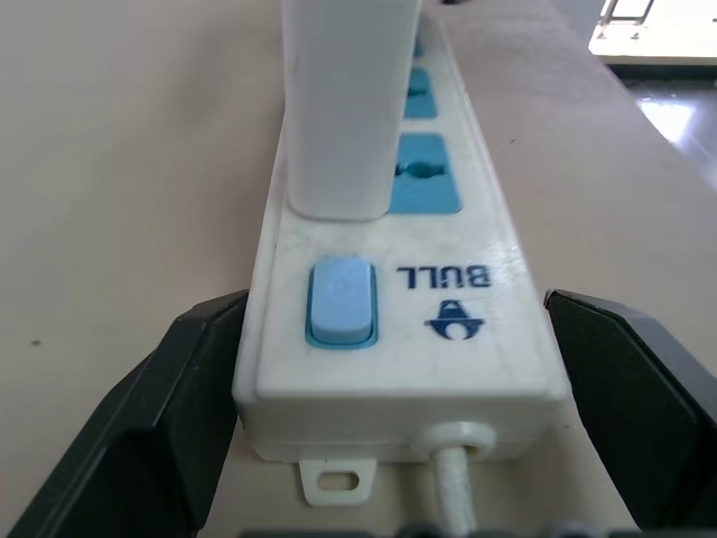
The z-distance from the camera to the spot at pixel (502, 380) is 2.9 inches.
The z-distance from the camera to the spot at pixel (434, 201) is 4.2 inches.
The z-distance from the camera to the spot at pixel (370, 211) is 3.9 inches.
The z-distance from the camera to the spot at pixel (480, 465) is 3.8 inches.
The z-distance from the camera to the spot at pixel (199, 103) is 7.4 inches.
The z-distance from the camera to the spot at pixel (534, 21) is 10.5 inches.
